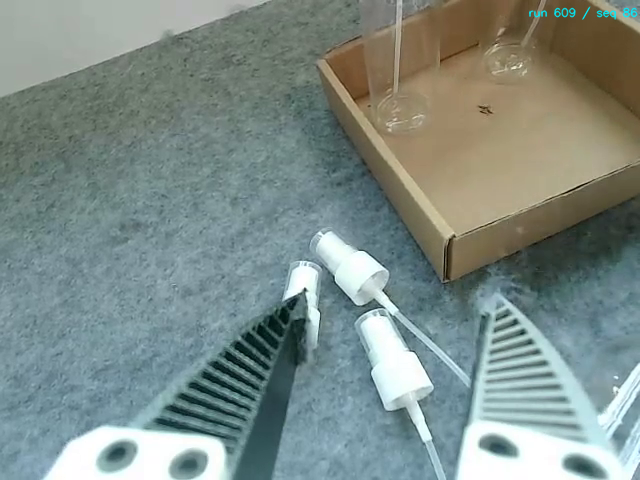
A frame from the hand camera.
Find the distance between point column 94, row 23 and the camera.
0.394 m.
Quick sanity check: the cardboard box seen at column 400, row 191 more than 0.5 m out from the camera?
No.
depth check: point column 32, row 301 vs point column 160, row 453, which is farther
Point column 32, row 301.
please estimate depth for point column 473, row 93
0.305 m.
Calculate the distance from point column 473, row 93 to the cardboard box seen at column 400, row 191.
0.121 m.
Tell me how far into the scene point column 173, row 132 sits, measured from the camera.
0.348 m.
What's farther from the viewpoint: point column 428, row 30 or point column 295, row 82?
Point column 295, row 82.
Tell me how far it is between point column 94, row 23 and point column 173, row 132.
0.143 m.
